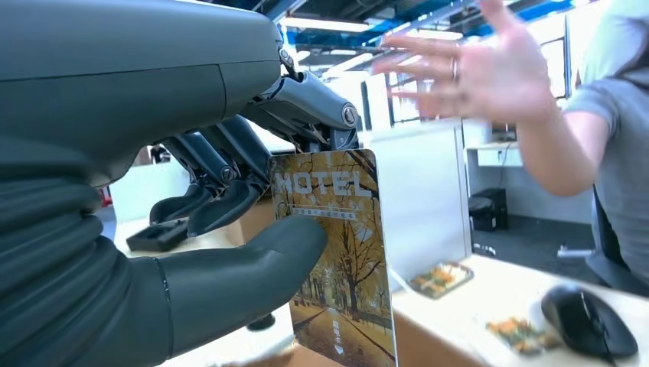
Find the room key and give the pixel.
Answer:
(337, 261)

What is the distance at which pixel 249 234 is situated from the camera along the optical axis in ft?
2.852
